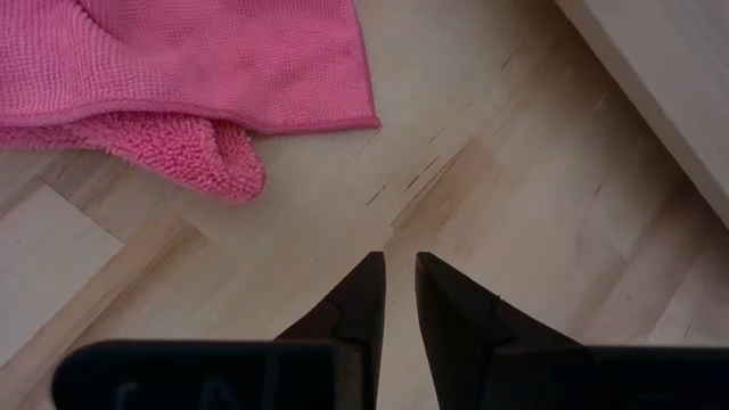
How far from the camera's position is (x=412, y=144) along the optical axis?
7.90 inches

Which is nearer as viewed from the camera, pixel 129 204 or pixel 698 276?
pixel 129 204

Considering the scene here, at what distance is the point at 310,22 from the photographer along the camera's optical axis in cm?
18.1

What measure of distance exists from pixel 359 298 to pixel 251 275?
0.117 meters

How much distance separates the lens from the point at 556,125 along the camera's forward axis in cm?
22.6

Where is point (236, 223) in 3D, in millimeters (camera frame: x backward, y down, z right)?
(-176, 7, -62)

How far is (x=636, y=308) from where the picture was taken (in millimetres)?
243

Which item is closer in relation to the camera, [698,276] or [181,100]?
[181,100]

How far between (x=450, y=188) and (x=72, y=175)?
0.595ft

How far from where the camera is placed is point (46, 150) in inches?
6.14

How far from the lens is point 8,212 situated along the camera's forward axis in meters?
0.153

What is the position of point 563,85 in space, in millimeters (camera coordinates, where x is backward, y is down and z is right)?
(-228, -76, 122)

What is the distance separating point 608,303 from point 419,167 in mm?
157

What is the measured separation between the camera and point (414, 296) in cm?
20.0

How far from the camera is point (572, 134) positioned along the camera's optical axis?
0.230 metres

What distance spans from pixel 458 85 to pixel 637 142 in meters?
0.136

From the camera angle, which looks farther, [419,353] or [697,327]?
[697,327]

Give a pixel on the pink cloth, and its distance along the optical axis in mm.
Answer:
(171, 79), 140 mm
